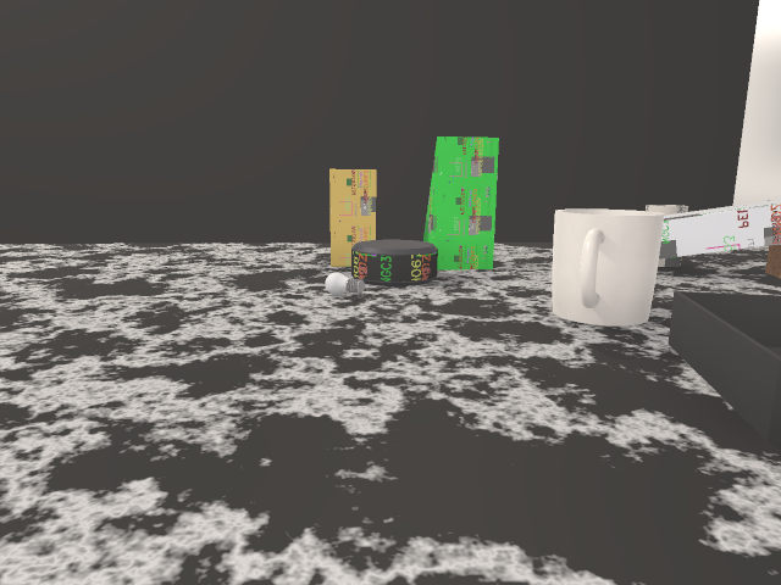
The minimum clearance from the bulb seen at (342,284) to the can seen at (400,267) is 4.2 centimeters.
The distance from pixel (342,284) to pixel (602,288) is 20.5 centimeters.
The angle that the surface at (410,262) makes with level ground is 90 degrees.
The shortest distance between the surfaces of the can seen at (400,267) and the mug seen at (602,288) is 13.0 centimeters.
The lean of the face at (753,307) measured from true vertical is 0 degrees.
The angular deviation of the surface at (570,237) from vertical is 1 degree.
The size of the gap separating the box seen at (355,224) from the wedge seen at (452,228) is 5.7 centimeters.
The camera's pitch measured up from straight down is 78 degrees.
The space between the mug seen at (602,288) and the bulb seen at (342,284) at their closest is 15.3 centimeters.
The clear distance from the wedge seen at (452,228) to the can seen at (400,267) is 2.8 centimeters.
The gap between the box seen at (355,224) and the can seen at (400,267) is 3.6 centimeters.
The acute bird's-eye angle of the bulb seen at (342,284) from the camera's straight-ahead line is 62 degrees.
